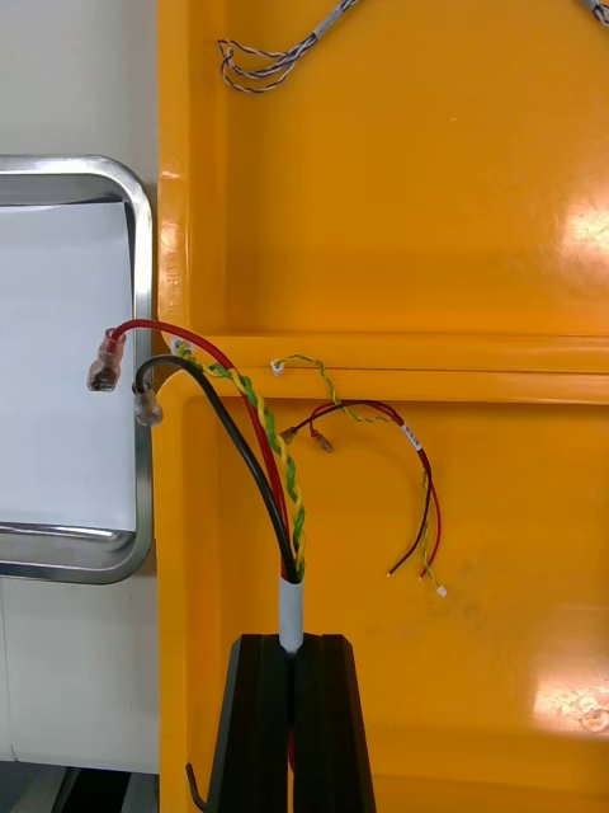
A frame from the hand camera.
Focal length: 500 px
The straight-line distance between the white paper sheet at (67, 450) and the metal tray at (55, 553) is 6.8 cm.
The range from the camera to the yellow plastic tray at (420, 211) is 29.9 cm.
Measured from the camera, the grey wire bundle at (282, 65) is 29.2 cm away.
